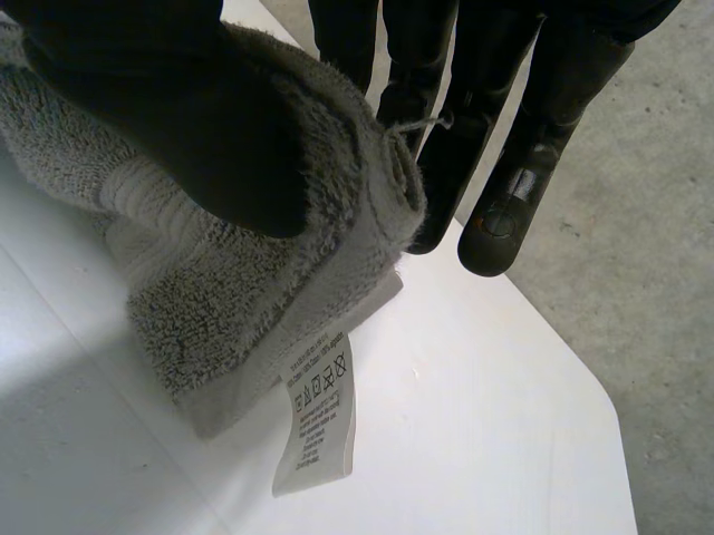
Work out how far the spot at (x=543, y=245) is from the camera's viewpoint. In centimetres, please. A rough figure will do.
Estimated at 61 centimetres.

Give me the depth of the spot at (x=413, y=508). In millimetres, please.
The depth is 251 millimetres.

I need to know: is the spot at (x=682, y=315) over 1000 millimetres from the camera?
No

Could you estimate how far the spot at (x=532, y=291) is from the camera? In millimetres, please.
Close to 634 millimetres.

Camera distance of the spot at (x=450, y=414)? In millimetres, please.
Around 331 millimetres.

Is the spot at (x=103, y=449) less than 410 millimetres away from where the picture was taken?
Yes

